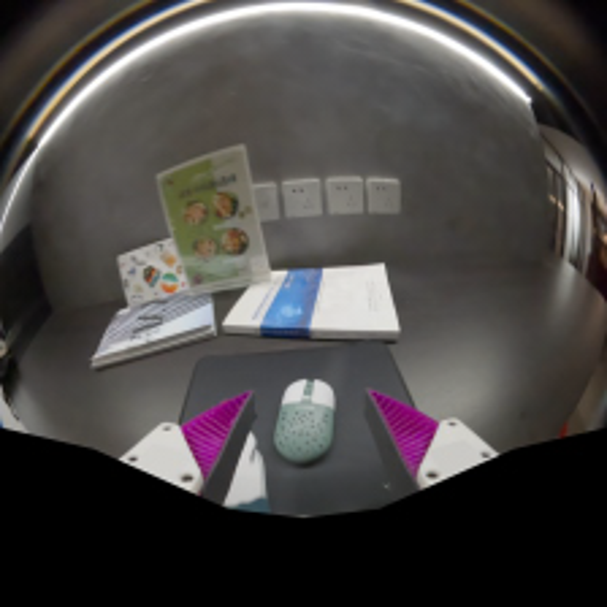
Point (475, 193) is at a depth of 52.4 centimeters.
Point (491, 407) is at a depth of 21.3 centimeters.
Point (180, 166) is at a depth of 38.7 centimeters.
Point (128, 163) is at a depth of 41.2 centimeters.
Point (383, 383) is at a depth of 28.6 centimeters.
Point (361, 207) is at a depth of 54.1 centimeters.
